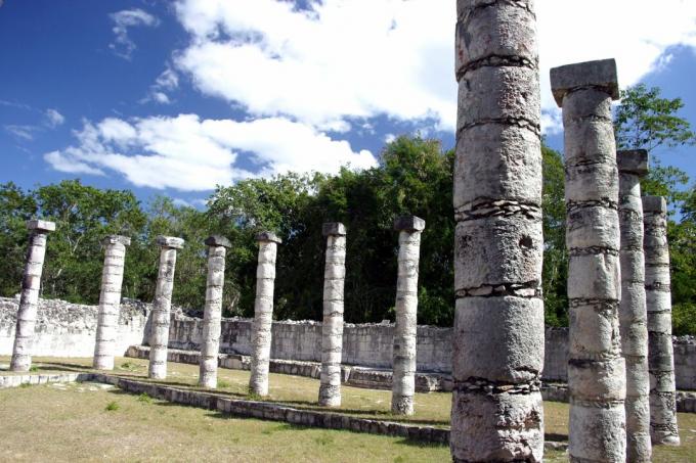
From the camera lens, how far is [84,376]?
613 inches

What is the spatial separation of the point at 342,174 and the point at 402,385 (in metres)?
21.9

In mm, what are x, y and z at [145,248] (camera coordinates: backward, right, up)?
(-40312, -13882, -1195)

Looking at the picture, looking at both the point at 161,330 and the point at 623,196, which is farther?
the point at 161,330

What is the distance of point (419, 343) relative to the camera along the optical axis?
2167cm

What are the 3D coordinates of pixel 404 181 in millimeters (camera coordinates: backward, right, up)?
(-29469, 2852, 2518)

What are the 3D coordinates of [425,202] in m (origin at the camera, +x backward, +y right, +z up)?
(-28.67, 3.77, 1.40)

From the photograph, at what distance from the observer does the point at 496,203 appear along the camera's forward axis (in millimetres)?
4949

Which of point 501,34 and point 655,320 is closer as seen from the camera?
point 501,34

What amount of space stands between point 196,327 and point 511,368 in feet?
83.8

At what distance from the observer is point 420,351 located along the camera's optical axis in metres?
21.6

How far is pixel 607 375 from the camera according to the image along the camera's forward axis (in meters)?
7.17

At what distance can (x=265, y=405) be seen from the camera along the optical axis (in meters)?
11.3

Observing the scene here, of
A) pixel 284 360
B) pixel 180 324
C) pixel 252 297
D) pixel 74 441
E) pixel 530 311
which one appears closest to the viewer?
pixel 530 311

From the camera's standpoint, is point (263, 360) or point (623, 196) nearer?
point (623, 196)

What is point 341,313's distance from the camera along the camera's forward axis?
1488cm

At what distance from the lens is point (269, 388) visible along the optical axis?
634 inches

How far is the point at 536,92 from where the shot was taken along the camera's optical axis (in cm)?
538

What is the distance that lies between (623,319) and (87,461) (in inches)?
313

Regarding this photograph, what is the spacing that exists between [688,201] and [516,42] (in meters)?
23.0

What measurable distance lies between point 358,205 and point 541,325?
26810 millimetres

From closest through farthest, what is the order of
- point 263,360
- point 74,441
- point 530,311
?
point 530,311, point 74,441, point 263,360

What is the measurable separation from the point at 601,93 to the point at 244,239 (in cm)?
2962
